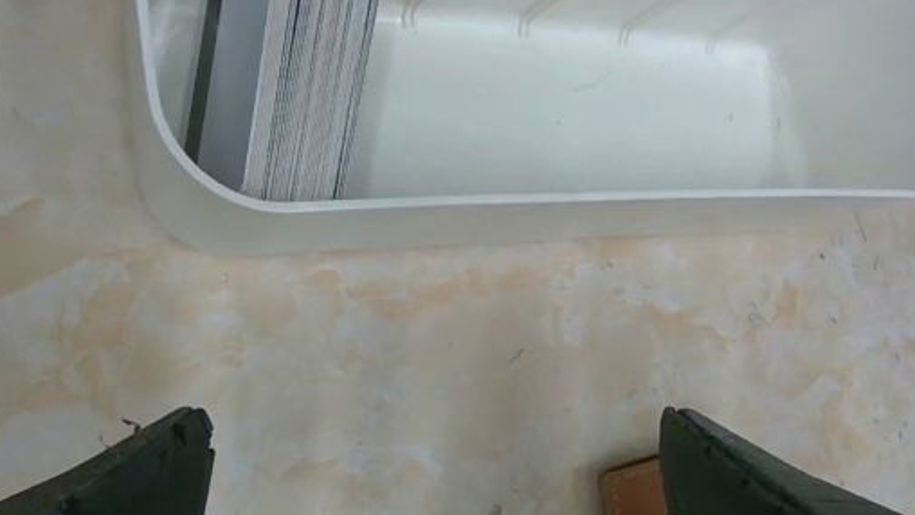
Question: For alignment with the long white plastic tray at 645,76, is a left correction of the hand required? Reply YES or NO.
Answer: NO.

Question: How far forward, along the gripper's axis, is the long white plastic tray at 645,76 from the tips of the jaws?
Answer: 24.3cm.

